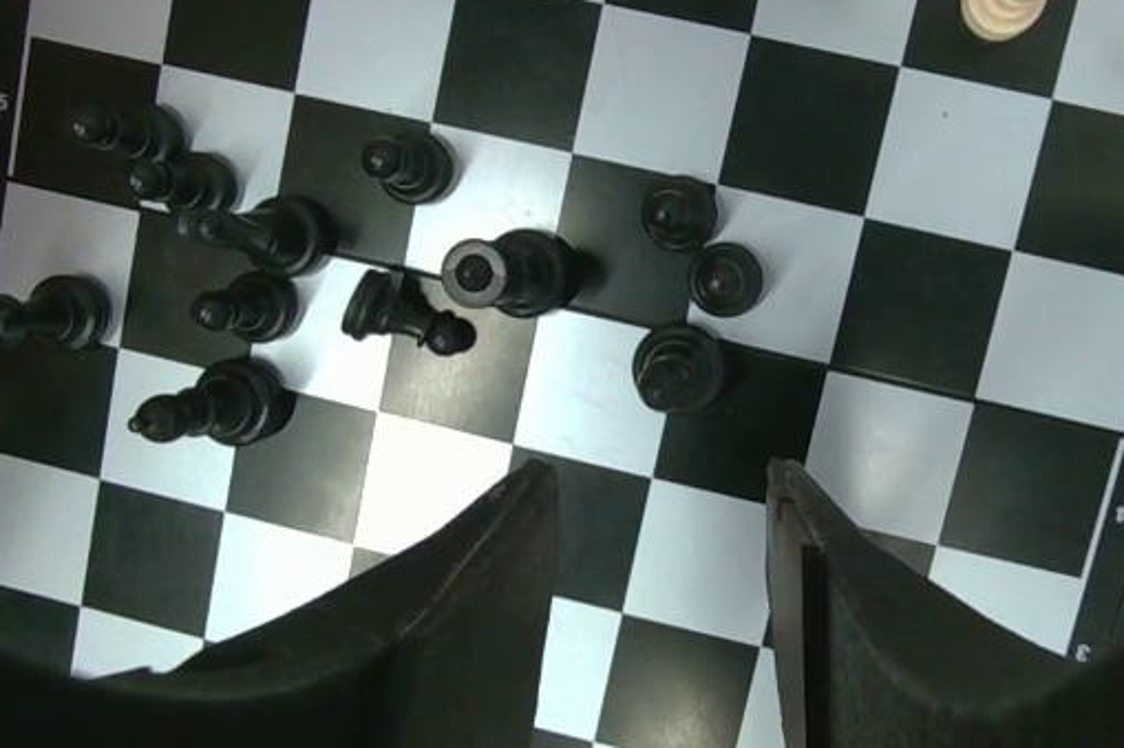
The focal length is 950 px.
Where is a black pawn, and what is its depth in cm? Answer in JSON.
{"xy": [391, 312], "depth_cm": 20.0}
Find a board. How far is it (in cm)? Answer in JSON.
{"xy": [990, 197], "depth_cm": 19.7}
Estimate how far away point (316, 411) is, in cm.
21.4
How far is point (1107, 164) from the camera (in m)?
0.194
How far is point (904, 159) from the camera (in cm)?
19.8
